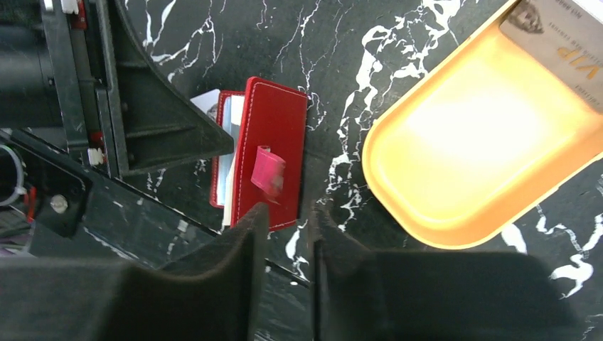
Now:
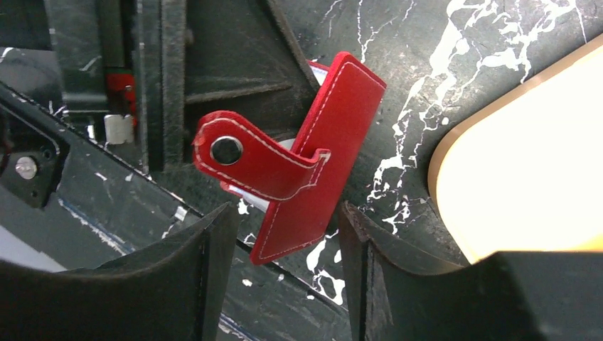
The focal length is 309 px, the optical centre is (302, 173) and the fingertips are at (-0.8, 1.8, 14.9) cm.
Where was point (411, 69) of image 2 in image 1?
[343, 87]
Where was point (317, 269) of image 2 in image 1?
[295, 256]
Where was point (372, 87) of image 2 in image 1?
[290, 97]
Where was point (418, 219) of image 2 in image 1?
[368, 202]
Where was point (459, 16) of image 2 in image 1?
[371, 46]
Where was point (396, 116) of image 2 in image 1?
[338, 123]
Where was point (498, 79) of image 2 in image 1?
[407, 86]
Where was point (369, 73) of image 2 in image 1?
[284, 88]
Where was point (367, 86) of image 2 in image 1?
[285, 97]
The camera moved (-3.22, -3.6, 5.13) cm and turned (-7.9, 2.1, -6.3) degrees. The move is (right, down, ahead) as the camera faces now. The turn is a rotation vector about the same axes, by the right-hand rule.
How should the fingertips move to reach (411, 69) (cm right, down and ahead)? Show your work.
In image 1: (343, 87)
Lens distortion: small
Without the rotation = (343, 87) rotated by (7.9, -2.1, 6.3) degrees = (345, 44)
Shift in x = 345 − 411 = -66 px
Pixels from centre = 345 − 302 = 43 px
Depth = (focal length × move right − pixels from centre × move ahead) / shift = (309 × (-3.22) − 43 × 5.13) / (-66) = (-994.98 − 220.59) / (-66) = -1215.57 / (-66) = 18.4 cm
Right of the camera = (x − centre x) × depth / focal length = (411 − 302) × 18.4 / 309 = 6.5 cm
Down from the camera = (y − centre y) × depth / focal length = (69 − 173) × 18.4 / 309 = -6.2 cm
Offset = (right, down, depth) − fingertips = (6.5, -6.2, 18.4) − (-0.8, 1.8, 14.9) = (7.3, -8.0, 3.5) cm
If I closed now, would that point be between the fingertips? no
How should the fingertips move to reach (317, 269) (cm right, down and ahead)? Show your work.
In image 1: (295, 256)
Lens distortion: small
Without the rotation = (295, 256) rotated by (7.9, -2.1, 6.3) degrees = (277, 210)
Shift in y = 210 − 269 = -59 px
Pixels from centre = 210 − 173 = 37 px
Depth = (focal length × move down − pixels from centre × move ahead) / shift = (309 × (-3.6) − 37 × 5.13) / (-59) = (-1112.4 − 189.81) / (-59) = -1302.21 / (-59) = 22.1 cm
Right of the camera = (x − centre x) × depth / focal length = (317 − 302) × 22.1 / 309 = 1.1 cm
Down from the camera = (y − centre y) × depth / focal length = (269 − 173) × 22.1 / 309 = 6.9 cm
Offset = (right, down, depth) − fingertips = (1.1, 6.9, 22.1) − (-0.8, 1.8, 14.9) = (1.9, 5.1, 7.2) cm
If I closed now, would that point be between the fingertips? no
